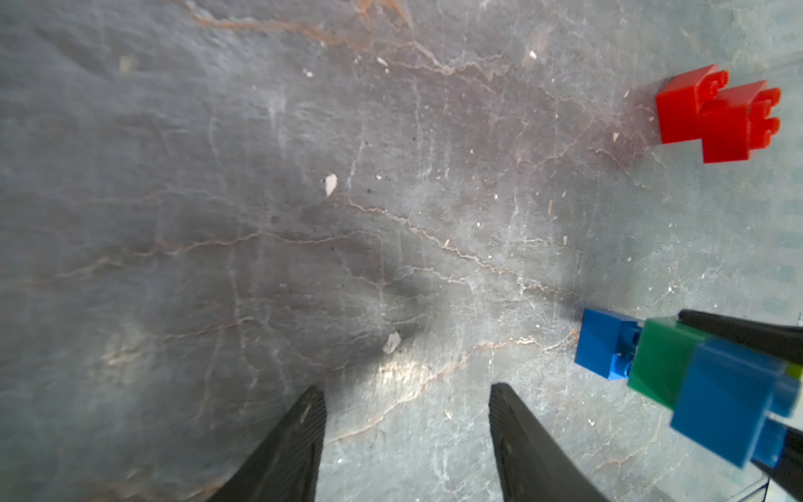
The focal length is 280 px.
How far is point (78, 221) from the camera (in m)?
0.066
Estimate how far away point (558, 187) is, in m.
0.144
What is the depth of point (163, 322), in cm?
7.5
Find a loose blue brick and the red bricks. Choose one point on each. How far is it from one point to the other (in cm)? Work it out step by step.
Loose blue brick: pixel (606, 343), depth ≈ 15.7 cm
Red bricks: pixel (717, 112), depth ≈ 16.1 cm
Gap across the image ≈ 14.0 cm
Depth gap = 16.1 − 15.7 = 0.4 cm
Distance = √(gap across the image² + depth gap²) = √(14.0² + 0.4²) = 14.0 cm
